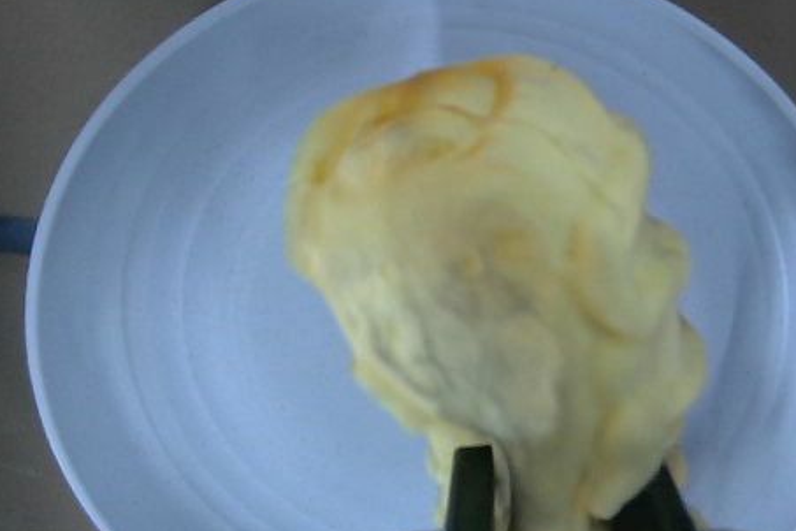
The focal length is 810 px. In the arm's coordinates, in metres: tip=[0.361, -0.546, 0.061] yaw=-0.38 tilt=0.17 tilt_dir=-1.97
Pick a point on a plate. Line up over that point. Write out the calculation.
Plate: pixel (218, 440)
Where the gripper would land: (559, 502)
Offset right in the image ≈ -0.088 m
Offset up in the image ≈ -0.021 m (as if seen from straight overhead; perspective puts the point's pixel above the landing spot)
Image right, in the arm's axes = (cos(yaw), sin(yaw)) = (cos(-0.38), sin(-0.38)) = (0.929, -0.371)
Image up, in the arm's axes = (-sin(yaw), cos(yaw)) = (0.371, 0.929)
Move = offset right × image right + offset up × image up = -0.088 × (0.929, -0.371) + (-0.021) × (0.371, 0.929) = (-0.090, 0.013) m
Target = tip + move = (0.361, -0.546) + (-0.090, 0.013) = (0.271, -0.533) m
Distance to move = √((-0.090)² + 0.013²) = 0.091 m
Already lined up (within 0.02 m)? 0.091 ≥ 0.02, so no
